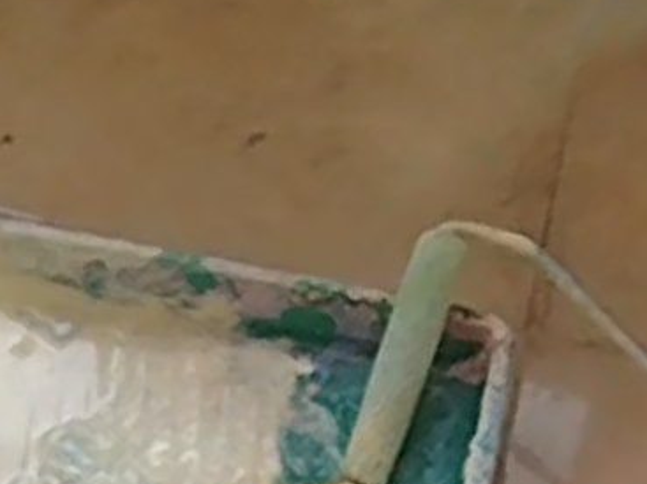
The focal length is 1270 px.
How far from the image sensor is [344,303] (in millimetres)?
519

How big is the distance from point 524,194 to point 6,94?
10.62 inches

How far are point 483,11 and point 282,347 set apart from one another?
0.247m

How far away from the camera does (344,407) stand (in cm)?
52.2

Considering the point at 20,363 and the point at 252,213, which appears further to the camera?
the point at 252,213

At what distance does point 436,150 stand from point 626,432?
0.171 meters

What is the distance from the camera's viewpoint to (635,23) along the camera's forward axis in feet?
2.225

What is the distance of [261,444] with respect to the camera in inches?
20.31

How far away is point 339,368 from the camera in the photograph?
0.536 metres

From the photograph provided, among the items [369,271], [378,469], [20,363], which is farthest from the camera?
[369,271]

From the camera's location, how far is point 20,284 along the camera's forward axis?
1.811 feet

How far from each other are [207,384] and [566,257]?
0.191m

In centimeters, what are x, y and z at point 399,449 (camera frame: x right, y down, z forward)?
(3.0, 8.1, 49.2)

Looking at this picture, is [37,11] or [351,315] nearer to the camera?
[351,315]

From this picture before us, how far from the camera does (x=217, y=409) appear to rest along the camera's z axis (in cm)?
52.7

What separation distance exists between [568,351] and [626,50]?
0.182m

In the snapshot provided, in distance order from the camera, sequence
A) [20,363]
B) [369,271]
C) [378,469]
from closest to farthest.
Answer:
1. [378,469]
2. [20,363]
3. [369,271]

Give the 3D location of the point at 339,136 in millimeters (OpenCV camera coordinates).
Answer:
(8, -53, 642)

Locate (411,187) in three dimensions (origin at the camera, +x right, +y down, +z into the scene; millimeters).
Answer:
(44, -27, 632)

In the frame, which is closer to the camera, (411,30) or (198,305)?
(198,305)

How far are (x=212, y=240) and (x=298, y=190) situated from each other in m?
0.049

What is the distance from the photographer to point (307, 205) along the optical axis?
0.634 meters

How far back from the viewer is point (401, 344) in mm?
495
